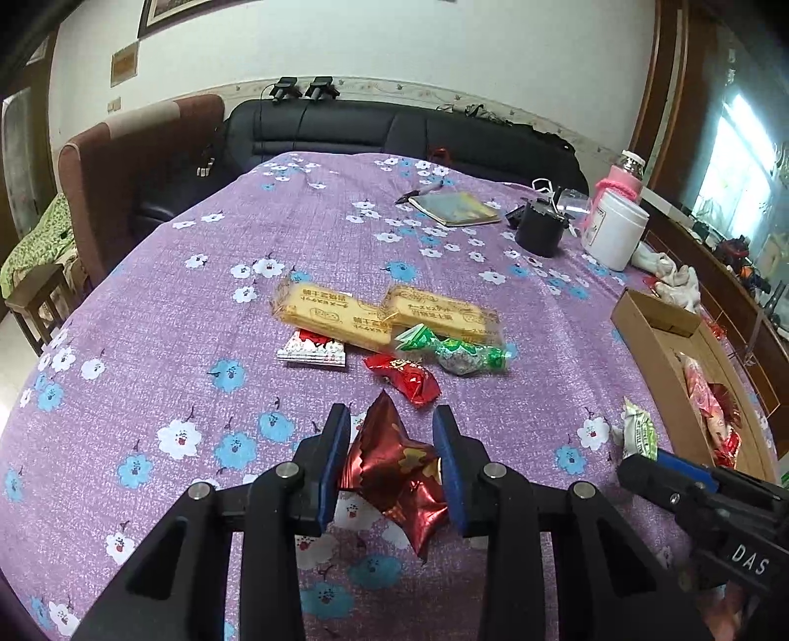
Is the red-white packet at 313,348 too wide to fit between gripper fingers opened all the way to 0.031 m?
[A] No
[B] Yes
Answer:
[A]
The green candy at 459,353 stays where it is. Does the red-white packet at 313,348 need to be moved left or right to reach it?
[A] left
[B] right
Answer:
[B]
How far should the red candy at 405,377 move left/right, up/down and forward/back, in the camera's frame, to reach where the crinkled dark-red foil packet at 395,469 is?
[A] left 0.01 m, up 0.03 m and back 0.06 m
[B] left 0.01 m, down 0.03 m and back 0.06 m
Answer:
[B]
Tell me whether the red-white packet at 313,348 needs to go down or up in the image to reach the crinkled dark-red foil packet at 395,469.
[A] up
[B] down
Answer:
[B]
